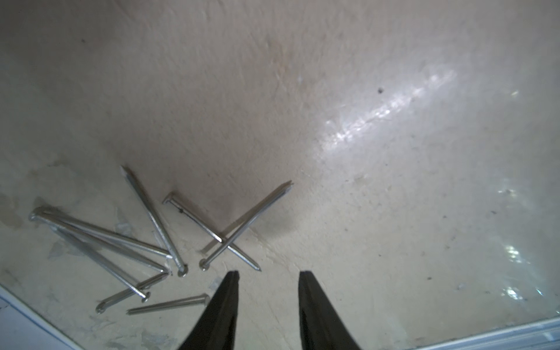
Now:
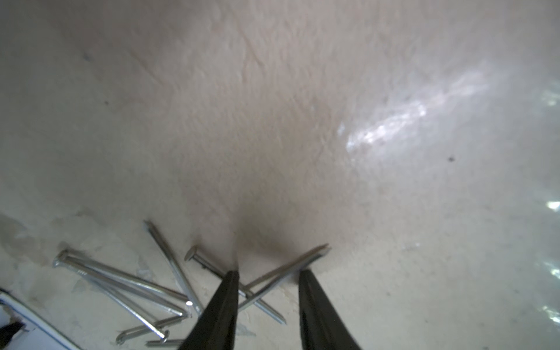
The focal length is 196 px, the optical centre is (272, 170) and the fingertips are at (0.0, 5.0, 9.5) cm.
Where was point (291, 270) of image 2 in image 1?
[261, 210]
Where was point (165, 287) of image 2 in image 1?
[145, 242]
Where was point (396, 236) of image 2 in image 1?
[346, 168]
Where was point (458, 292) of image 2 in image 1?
[401, 222]
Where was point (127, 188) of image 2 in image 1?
[105, 131]
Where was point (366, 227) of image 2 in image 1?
[321, 160]
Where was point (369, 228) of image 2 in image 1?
[324, 162]
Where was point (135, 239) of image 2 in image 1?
[113, 188]
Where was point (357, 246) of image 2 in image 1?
[315, 181]
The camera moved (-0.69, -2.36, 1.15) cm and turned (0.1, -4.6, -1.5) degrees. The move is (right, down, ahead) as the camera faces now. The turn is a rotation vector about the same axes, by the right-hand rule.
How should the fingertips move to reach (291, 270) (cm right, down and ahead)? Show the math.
Match in image 1: (261, 210)
Lens distortion: small
Corrected for the turn = (261, 210) rotated by (-0.1, 4.6, 1.5) degrees = (276, 210)
Shift in y = 210 - 270 = -60 px
Pixels from centre = 210 - 170 = 40 px
Depth = (focal length · move down - pixels from centre · move ahead) / shift = (196 · (-2.36) - 40 · 1.15) / (-60) = (-462.56 - 46) / (-60) = -508.56 / (-60) = 8.5 cm
Right of the camera ≈ 0.8 cm
Down from the camera ≈ 4.0 cm
From the fingertips = (right, down, depth) - fingertips = (0.8, 4.0, 8.5) - (0.0, 5.0, 9.5) = (0.8, -1.0, -1.0) cm
Would closing now pinch that exact spot? maybe
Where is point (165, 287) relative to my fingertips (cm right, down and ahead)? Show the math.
Match in image 1: (145, 242)
Lens distortion: small
Corrected for the turn = (145, 242) rotated by (-0.1, 4.6, 1.5) degrees = (164, 236)
Shift in y = 236 - 287 = -51 px
Pixels from centre = 236 - 170 = 66 px
Depth = (focal length · move down - pixels from centre · move ahead) / shift = (196 · (-2.36) - 66 · 1.15) / (-51) = (-462.56 - 75.9) / (-51) = -538.46 / (-51) = 10.6 cm
Right of the camera ≈ -5.8 cm
Down from the camera ≈ 5.9 cm
From the fingertips = (right, down, depth) - fingertips = (-5.8, 5.9, 10.6) - (0.0, 5.0, 9.5) = (-5.8, 0.9, 1.1) cm
Would closing now pinch that exact spot? no
